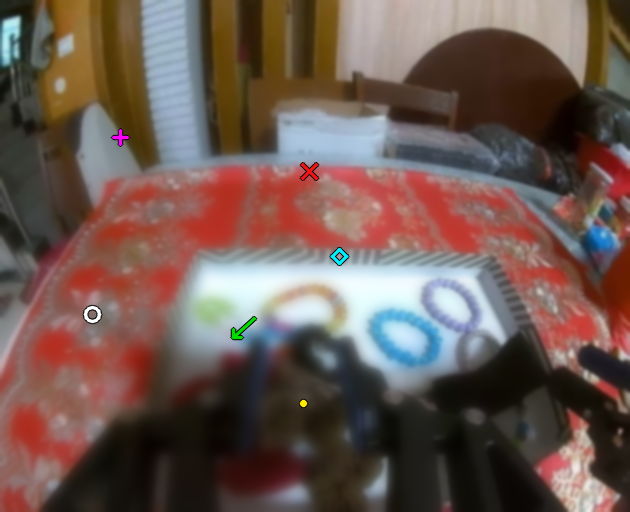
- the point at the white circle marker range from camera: 0.227m
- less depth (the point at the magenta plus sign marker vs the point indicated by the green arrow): the point indicated by the green arrow
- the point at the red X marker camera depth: 0.467m
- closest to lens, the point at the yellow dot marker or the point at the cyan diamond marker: the point at the yellow dot marker
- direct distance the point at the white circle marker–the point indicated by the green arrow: 0.176m
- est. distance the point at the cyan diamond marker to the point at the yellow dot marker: 0.146m
